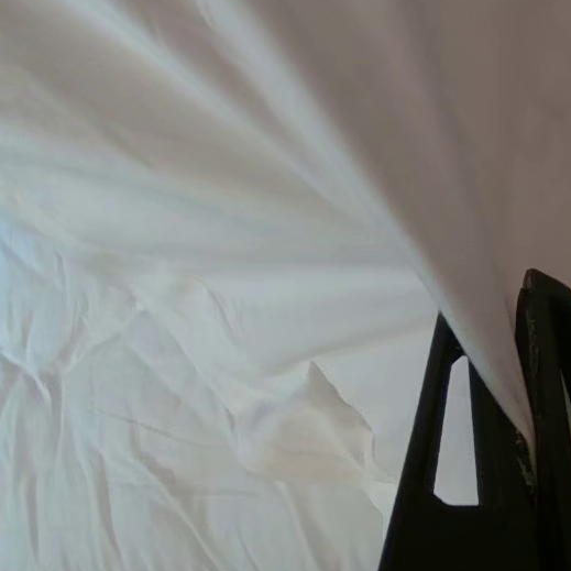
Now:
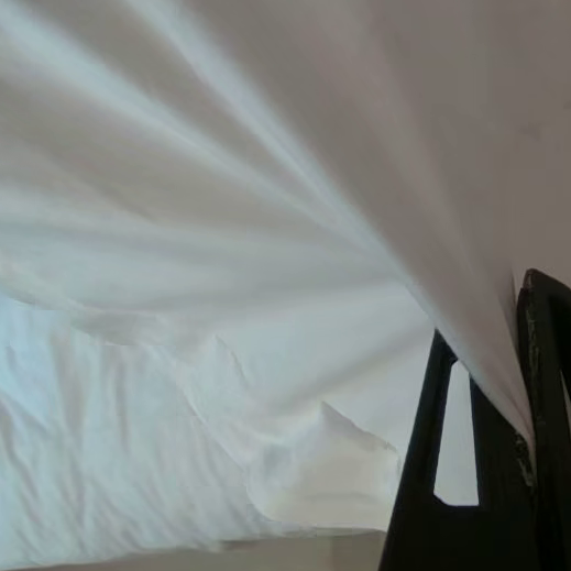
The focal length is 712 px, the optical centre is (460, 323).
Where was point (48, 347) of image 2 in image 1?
out of view
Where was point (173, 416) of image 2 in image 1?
[75, 528]
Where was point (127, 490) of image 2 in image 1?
out of view
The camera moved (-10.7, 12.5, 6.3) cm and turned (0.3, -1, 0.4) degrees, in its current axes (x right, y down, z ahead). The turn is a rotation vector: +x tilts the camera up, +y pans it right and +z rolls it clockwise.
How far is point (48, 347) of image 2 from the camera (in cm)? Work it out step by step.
Match in image 1: out of view, so can't triangulate
Depth ≈ 70.9 cm
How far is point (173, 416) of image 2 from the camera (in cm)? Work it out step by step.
Match in image 1: (75, 528)
Lens distortion: small
Corrected for the turn = (75, 528) rotated by (-0.3, 1, -0.4) degrees = (92, 533)
Disparity in y = 533 - 416 = 117 px
Pixels from centre = 533 - 323 = 210 px
Depth = (focal length × move down - pixels from centre × move ahead) / disparity = (712 × 12.5 - 210 × 6.3) / 117 = (8900 - 1323) / 117 = 7577 / 117 = 64.8 cm
